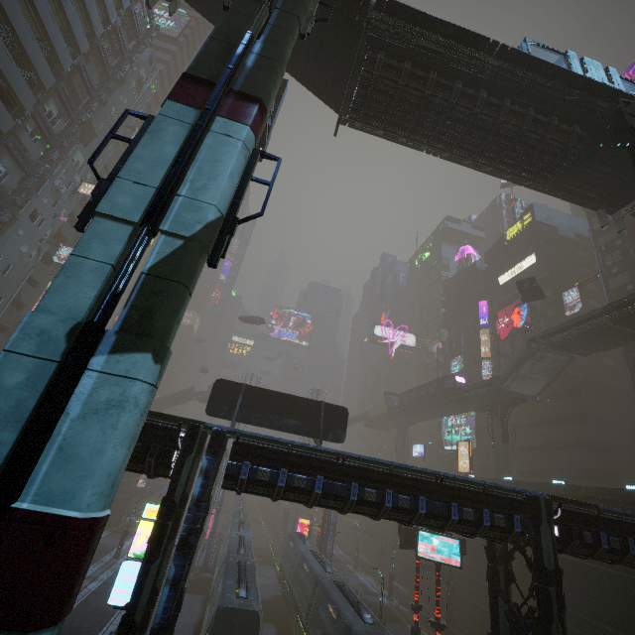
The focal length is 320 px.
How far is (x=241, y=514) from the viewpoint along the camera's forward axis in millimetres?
39219

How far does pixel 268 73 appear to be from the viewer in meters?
8.38

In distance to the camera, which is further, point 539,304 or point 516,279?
point 516,279

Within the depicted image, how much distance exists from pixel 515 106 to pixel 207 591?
42.7 meters

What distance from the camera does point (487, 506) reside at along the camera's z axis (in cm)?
1260

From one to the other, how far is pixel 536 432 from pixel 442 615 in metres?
23.7

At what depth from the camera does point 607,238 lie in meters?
37.3

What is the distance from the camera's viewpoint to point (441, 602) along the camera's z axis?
34906 millimetres

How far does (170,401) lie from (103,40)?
54322 millimetres

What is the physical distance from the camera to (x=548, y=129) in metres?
15.7

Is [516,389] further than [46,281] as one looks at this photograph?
No

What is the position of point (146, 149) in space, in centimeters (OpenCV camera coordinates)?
(-352, -346, 652)

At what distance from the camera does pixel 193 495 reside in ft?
34.4

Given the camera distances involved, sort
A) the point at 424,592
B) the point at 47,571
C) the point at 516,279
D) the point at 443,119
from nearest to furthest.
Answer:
1. the point at 47,571
2. the point at 443,119
3. the point at 424,592
4. the point at 516,279

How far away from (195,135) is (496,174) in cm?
1991

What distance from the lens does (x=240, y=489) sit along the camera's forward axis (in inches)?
438

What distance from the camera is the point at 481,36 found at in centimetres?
1433

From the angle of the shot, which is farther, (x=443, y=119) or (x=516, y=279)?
(x=516, y=279)

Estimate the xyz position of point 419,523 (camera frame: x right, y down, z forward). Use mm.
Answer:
(3939, 7974, 12297)

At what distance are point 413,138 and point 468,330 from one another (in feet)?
173

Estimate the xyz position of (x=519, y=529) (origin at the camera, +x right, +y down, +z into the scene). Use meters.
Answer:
(7.79, 8.17, 12.24)

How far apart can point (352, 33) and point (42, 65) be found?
91.8 feet

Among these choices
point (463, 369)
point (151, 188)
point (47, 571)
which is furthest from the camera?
point (463, 369)
